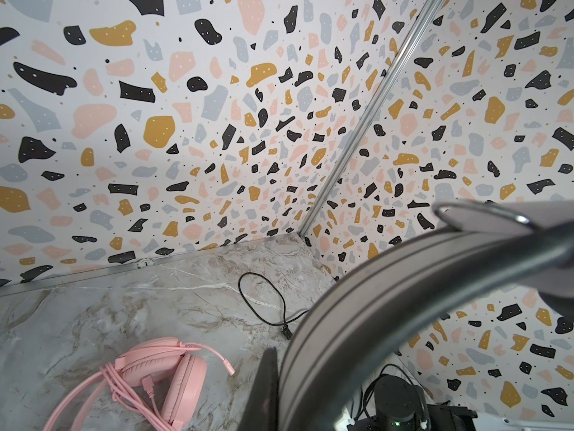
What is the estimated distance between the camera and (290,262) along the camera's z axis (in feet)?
2.851

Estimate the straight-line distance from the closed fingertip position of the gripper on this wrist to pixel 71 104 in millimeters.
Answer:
481

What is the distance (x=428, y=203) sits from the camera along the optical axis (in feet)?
2.440

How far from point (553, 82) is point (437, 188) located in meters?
0.312

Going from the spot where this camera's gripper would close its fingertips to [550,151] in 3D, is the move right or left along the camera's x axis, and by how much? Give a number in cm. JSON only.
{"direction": "right", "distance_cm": 62.3}

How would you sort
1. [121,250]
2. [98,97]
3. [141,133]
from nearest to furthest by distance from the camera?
[98,97], [141,133], [121,250]

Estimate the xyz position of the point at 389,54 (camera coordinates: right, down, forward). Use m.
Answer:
(0.302, -0.441, 0.728)

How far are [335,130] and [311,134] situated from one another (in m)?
0.107

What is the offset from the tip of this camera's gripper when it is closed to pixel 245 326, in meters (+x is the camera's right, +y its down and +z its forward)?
(-0.106, 0.213, 0.518)

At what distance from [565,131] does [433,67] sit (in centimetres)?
34.5

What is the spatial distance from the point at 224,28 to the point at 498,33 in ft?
2.216

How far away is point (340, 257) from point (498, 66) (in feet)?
2.274

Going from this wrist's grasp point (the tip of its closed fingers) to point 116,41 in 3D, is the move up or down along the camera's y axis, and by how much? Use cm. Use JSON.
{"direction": "up", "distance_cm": 29.1}

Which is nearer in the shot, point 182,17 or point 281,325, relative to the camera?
point 182,17

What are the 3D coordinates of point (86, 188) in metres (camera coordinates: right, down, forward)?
(-0.374, -0.047, 0.458)

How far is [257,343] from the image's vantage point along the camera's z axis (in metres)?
0.591

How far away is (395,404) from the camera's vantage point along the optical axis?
32.3 cm

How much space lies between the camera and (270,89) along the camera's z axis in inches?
22.31

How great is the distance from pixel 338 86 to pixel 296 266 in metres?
0.551

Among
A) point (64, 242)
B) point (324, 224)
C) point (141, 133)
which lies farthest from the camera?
point (324, 224)

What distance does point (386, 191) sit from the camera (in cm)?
82.7

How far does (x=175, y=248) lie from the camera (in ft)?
2.268

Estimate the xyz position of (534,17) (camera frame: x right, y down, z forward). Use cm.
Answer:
(57.8, -43.0, 58.0)

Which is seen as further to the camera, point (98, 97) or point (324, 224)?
point (324, 224)

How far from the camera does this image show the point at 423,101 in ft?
2.421

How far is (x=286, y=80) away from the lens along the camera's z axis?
579mm

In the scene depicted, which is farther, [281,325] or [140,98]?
[281,325]
